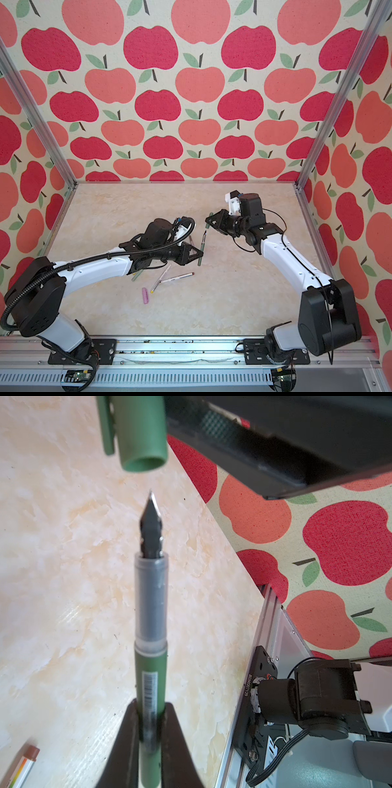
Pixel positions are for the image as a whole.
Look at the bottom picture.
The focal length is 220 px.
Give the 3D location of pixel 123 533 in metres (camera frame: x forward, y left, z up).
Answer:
(0.299, 0.105, 0.079)

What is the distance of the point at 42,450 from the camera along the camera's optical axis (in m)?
0.24

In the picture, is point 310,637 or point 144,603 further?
point 310,637

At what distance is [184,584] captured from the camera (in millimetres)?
373

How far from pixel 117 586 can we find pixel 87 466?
0.560ft

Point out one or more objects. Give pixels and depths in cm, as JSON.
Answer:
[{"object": "green pen", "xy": [151, 667], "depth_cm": 7.2}]

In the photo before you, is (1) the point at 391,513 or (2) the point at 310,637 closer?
(1) the point at 391,513

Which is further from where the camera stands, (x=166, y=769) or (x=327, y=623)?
(x=327, y=623)

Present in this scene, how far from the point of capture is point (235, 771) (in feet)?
1.09

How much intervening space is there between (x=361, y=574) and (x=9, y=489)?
2.185ft

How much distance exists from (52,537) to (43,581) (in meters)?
0.05

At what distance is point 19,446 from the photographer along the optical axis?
215mm

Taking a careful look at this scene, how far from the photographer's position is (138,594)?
6.4 cm

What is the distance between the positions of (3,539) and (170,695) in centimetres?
25.1

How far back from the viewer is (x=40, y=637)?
0.595 ft

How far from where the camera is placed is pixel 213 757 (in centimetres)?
30.8

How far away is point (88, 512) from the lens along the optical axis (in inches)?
10.38

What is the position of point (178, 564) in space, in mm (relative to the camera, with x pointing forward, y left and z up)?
(374, 34, 45)
